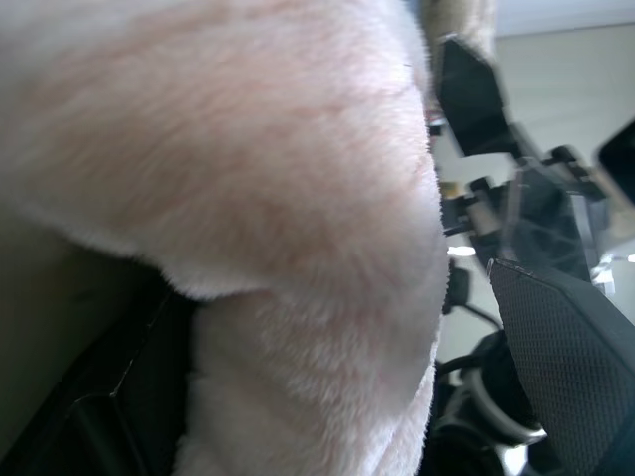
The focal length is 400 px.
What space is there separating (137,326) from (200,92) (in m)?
0.04

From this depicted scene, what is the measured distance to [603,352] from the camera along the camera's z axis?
61mm

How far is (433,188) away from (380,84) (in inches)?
0.74

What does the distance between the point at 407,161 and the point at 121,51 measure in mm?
42

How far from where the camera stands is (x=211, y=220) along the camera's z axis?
52 mm

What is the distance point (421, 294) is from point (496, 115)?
0.14m

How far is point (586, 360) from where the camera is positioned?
0.07m

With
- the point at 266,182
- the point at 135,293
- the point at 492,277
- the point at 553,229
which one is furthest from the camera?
the point at 553,229

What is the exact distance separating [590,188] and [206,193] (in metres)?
0.16

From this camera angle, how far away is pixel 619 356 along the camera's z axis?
0.06 meters

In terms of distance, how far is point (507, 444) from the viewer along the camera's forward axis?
0.25 m

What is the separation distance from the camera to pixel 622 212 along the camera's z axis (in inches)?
6.16

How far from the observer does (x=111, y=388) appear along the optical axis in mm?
58

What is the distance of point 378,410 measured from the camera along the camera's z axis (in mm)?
62

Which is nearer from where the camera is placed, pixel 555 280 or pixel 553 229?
pixel 555 280

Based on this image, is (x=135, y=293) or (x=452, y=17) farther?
(x=452, y=17)

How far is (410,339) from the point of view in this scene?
6.3cm

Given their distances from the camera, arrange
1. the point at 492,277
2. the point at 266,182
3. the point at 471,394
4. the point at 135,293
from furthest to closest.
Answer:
1. the point at 471,394
2. the point at 492,277
3. the point at 135,293
4. the point at 266,182

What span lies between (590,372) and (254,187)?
0.06 meters

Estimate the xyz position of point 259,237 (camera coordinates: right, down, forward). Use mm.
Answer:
(-8, 0, 53)

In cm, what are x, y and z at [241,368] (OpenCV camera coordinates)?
(-1.2, 2.1, 6.4)

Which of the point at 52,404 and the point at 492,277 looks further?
the point at 492,277

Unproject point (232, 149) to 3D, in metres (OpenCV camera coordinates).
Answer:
(-0.011, -0.012, 0.053)
